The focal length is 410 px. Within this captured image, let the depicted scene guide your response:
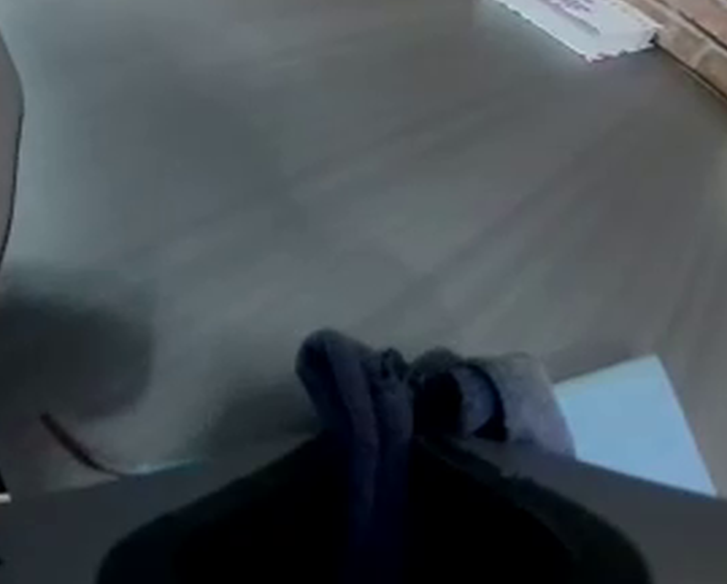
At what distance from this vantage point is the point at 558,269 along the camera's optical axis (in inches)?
7.97

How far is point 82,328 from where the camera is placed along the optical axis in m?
0.14

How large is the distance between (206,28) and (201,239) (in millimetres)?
203

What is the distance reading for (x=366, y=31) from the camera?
29.8cm

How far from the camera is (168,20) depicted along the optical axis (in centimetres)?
26.0

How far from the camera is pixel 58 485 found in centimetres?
11.6

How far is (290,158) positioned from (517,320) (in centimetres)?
14.2

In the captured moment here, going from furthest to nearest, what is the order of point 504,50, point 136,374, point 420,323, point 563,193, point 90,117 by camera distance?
point 504,50
point 563,193
point 90,117
point 420,323
point 136,374

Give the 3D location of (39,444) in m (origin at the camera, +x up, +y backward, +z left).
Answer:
(-0.056, -0.120, 0.113)

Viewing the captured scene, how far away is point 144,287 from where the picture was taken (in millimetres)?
157

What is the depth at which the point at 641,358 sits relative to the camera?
18.3 centimetres

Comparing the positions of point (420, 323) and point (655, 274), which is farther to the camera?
point (655, 274)

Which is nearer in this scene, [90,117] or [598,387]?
[598,387]

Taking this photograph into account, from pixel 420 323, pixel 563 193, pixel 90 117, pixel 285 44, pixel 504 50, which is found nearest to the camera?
pixel 420 323

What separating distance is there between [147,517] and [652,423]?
0.19 meters

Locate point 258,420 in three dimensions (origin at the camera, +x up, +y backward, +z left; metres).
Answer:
(-0.046, -0.142, 0.037)

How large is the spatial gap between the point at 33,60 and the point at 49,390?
0.796 feet

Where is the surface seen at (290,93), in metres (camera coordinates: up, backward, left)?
(0.124, -0.235, 0.047)

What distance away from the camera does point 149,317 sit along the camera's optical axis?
15.2cm

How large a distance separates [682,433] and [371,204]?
0.18m

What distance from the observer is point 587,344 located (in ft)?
0.60

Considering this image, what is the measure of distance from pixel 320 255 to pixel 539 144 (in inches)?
7.22
